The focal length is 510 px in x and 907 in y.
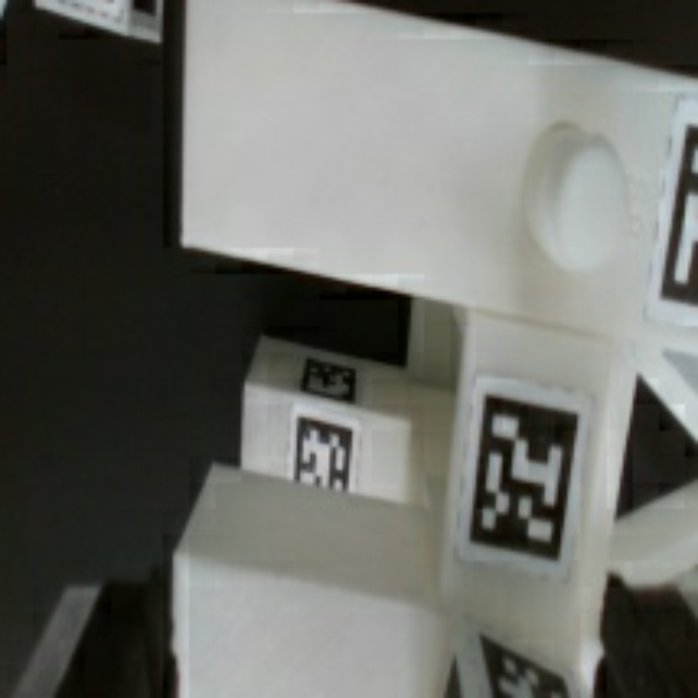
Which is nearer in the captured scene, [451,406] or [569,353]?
[569,353]

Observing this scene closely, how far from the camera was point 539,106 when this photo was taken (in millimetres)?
99

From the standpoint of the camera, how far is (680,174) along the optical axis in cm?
9.8

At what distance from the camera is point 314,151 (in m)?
0.10

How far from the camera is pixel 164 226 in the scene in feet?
0.69

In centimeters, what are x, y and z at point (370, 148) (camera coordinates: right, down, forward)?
(0.4, -2.3, 10.4)

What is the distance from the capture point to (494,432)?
110 millimetres

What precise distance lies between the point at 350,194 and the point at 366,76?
13 mm

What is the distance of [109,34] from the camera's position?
0.651ft

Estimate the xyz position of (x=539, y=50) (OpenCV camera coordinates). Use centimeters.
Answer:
(3.6, -3.2, 9.8)

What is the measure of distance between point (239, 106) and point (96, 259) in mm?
136

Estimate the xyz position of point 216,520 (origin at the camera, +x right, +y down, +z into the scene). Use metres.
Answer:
(-0.033, 0.024, 0.127)

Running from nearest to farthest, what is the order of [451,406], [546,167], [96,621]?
1. [96,621]
2. [546,167]
3. [451,406]

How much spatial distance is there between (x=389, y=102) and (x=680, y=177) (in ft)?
0.18

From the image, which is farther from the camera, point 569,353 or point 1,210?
point 1,210

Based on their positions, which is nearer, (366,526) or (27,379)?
(366,526)

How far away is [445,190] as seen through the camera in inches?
4.10

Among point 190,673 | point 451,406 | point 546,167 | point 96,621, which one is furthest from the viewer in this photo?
point 451,406

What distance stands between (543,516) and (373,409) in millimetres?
81

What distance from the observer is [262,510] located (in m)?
0.13

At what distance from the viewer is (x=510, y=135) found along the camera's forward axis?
0.10 metres

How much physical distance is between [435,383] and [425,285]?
0.10 metres
